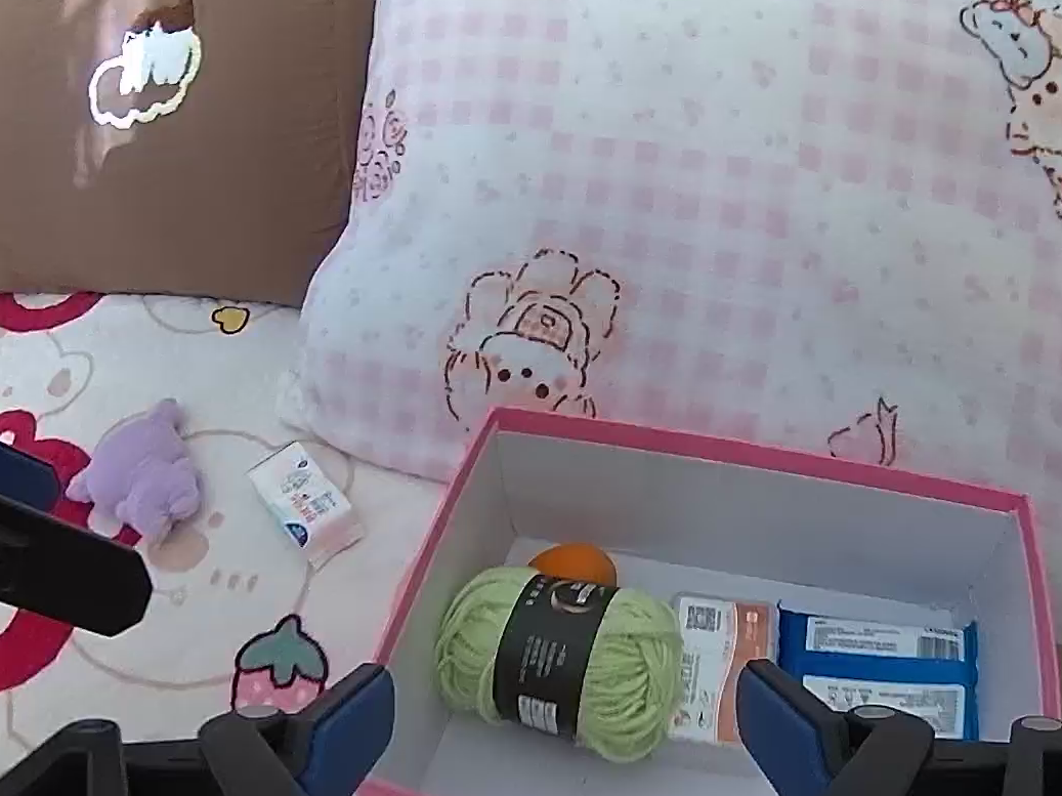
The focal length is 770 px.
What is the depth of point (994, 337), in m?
0.37
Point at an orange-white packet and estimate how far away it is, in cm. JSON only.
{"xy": [709, 668], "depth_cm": 37.0}
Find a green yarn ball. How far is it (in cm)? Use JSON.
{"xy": [560, 668], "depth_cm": 33.7}
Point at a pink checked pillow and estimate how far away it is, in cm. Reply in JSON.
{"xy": [775, 207], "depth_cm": 39.0}
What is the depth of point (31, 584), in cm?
11.8
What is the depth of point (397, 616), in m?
0.31
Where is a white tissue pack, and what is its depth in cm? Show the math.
Pixel: (309, 504)
Edge pixels: (278, 523), (333, 482)
Size in pixels = sqrt((333 - 278)^2 + (523 - 482)^2) = 69 px
Real size: about 4.4 cm
Distance from the camera = focal length * real size / size in pixels = 770 * 4.4 / 69 = 49.1 cm
